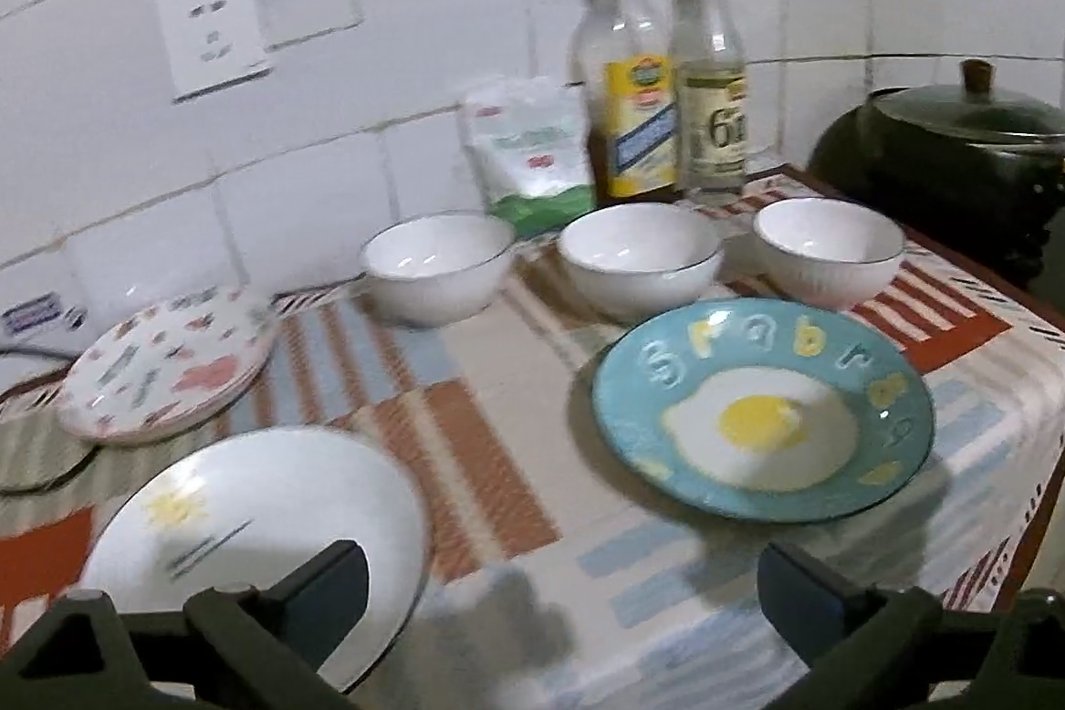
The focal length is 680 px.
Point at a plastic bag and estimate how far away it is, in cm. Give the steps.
Position in the image: (526, 129)
Edge pixels: (477, 164), (586, 143)
Span in the image = sqrt((586 - 477)**2 + (164 - 143)**2) = 111 px
Physical span ~ 10.2 cm
Distance from the camera = focal length * physical span / span in the image = 680 * 10.2 / 111 = 62.5 cm
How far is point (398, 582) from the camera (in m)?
0.305
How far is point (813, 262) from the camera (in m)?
0.438
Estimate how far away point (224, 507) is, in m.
0.359
